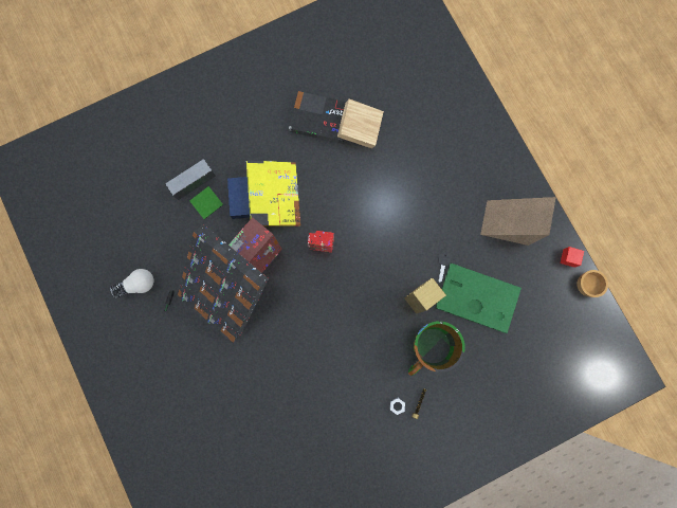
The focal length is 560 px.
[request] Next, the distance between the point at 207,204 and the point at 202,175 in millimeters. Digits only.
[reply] 60
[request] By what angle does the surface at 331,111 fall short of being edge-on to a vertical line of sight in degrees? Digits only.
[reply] 90
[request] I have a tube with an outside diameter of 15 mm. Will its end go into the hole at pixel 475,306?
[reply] yes
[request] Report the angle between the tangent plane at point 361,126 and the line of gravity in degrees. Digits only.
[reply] 72
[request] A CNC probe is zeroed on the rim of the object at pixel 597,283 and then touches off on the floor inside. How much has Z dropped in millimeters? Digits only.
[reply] 19
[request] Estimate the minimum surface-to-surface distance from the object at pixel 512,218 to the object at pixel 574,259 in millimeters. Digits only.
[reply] 67
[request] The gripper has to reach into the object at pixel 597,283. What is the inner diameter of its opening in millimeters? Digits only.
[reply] 43
